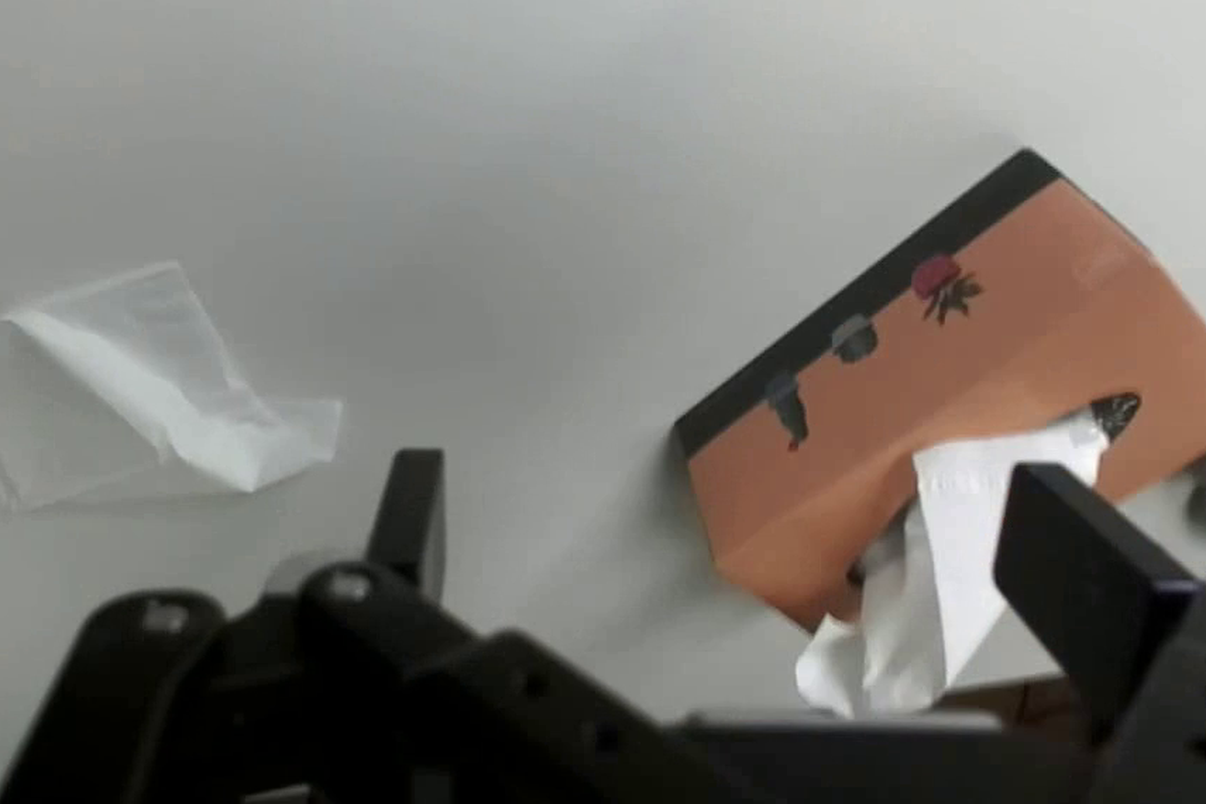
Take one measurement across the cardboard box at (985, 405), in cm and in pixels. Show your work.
Actual size ≈ 23.0 cm
Edge pixels: (750, 591), (1160, 268)
Apparent size = √((1160 − 750)² + (591 − 268)²) = 522 px
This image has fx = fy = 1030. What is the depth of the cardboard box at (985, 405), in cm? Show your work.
Distance from the camera = focal length × actual size / apparent size = 1030 × 23.0 / 522 = 45.4 cm
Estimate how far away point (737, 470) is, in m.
0.536
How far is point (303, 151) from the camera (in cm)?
50.5
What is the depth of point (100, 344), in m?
0.557
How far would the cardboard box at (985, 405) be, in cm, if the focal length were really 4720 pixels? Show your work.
Distance from the camera = focal length × actual size / apparent size = 4720 × 23.0 / 522 = 208.0 cm
